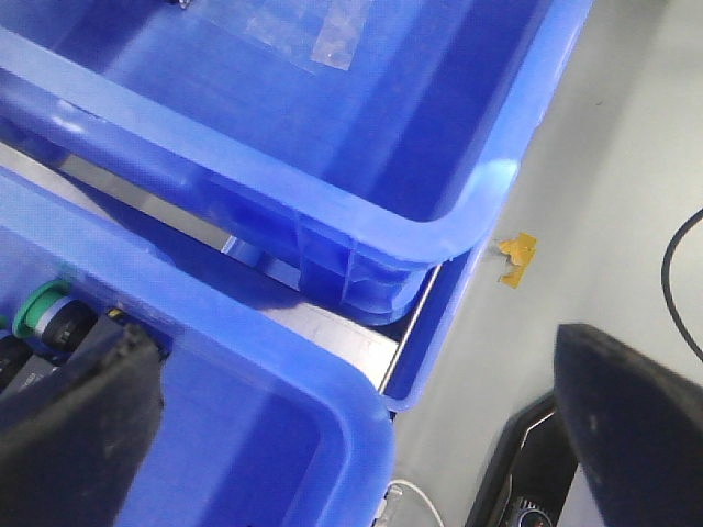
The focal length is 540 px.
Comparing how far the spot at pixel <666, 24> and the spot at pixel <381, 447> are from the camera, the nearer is the spot at pixel <381, 447>.
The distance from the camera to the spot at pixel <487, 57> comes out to 44 cm.
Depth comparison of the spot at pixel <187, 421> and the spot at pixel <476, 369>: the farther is the spot at pixel <476, 369>.
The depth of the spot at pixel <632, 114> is 141 cm.
